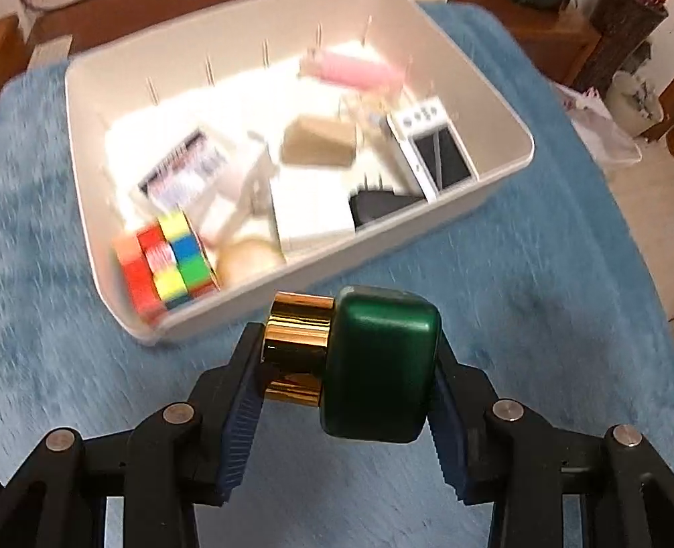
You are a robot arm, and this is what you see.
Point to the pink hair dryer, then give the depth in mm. No pink hair dryer in view, so I can't say.
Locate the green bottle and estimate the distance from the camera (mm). column 380, row 365, 98 millimeters
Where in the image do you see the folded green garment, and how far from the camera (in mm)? I can't tell, because I don't see any folded green garment.
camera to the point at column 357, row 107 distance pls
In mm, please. About 338 millimeters.
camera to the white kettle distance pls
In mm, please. I don't see a white kettle.
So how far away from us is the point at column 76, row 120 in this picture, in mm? It's about 258 millimeters away.
